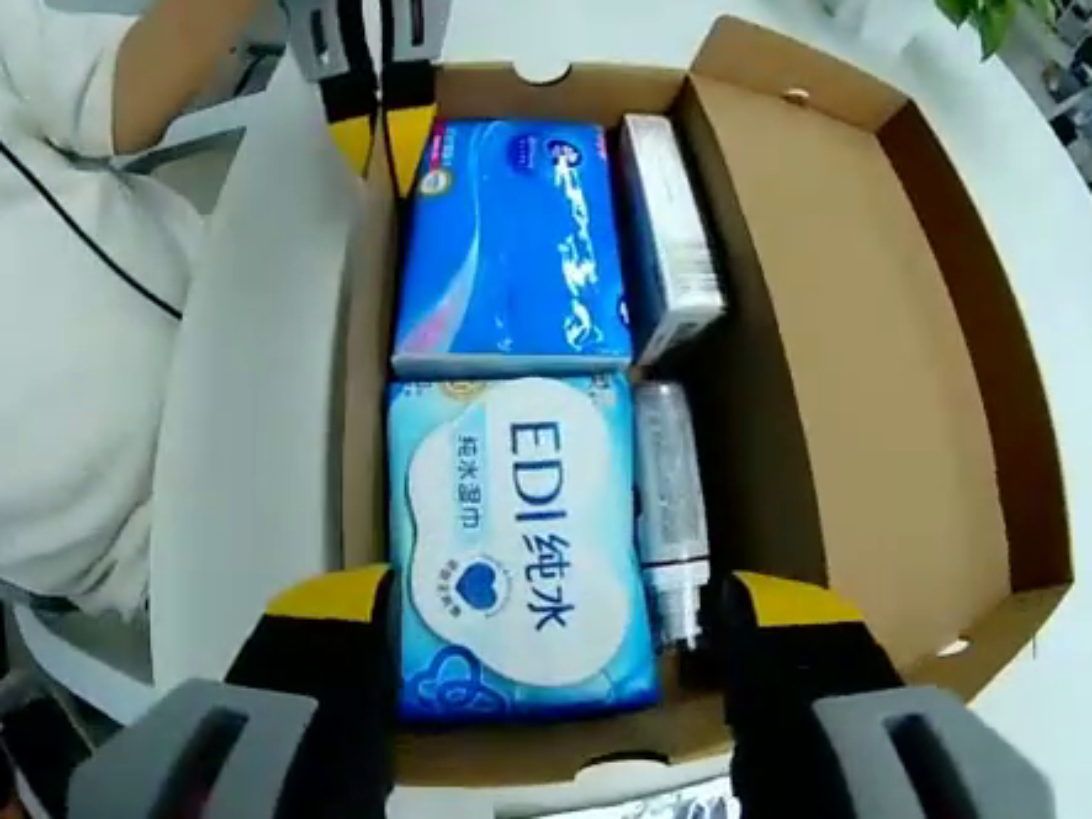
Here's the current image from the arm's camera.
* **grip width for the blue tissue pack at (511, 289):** 91 millimeters
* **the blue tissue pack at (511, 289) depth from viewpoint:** 209 millimeters
